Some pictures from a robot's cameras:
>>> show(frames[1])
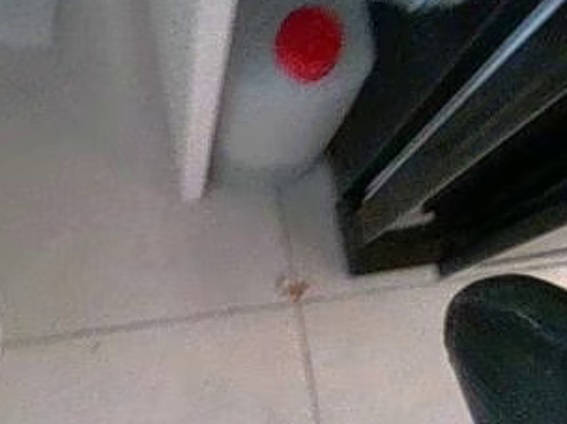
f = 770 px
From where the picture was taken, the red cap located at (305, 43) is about 488 millimetres away.
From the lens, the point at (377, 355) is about 682 millimetres away.
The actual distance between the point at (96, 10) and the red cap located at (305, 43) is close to 325 millimetres.
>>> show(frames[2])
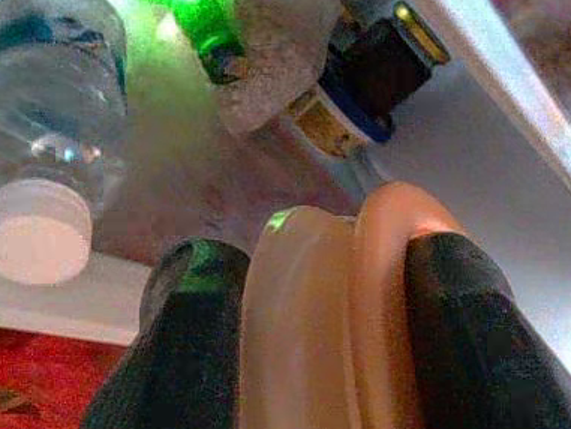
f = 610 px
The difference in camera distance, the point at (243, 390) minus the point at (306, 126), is -429 millimetres.
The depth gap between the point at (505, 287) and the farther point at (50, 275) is 96 millimetres.
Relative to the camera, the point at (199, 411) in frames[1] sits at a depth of 647 millimetres.
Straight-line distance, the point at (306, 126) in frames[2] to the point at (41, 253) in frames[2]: 349 millimetres.
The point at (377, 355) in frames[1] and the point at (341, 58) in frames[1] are 288 millimetres apart.
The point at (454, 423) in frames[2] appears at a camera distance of 64 millimetres.
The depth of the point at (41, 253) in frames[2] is 173 millimetres.
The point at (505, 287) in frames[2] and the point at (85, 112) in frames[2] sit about 155 millimetres from each other.
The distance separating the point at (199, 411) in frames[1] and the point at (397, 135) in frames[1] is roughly 286 millimetres.
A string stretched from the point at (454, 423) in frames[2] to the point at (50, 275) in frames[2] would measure 145 millimetres.
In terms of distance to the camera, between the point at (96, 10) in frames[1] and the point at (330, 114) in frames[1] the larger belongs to the point at (96, 10) in frames[1].
